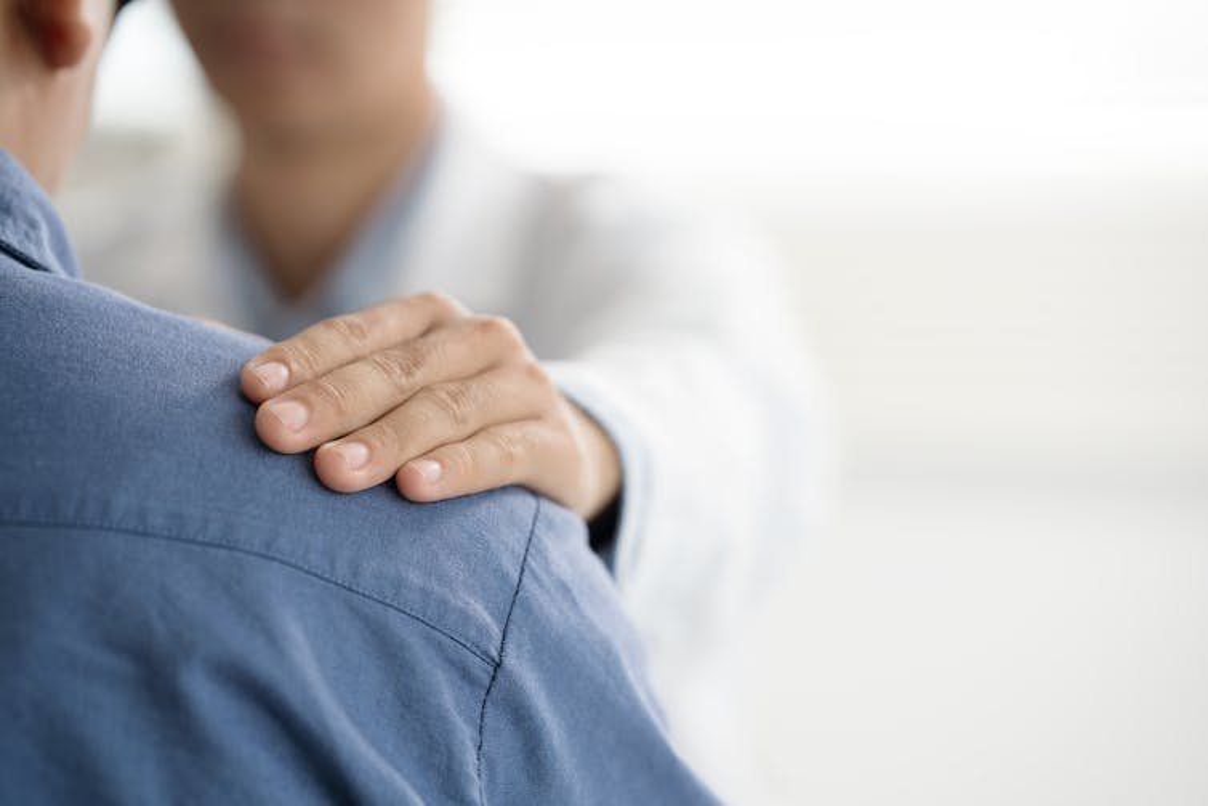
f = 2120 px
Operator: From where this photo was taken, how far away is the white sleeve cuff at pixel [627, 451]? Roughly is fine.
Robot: about 38in
